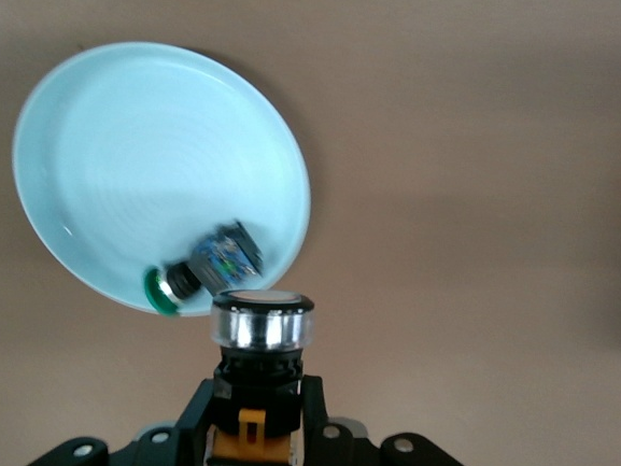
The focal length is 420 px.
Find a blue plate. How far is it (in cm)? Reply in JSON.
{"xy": [145, 146], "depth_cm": 26.8}
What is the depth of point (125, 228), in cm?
29.7
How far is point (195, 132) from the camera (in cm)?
26.3
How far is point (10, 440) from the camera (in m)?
0.419
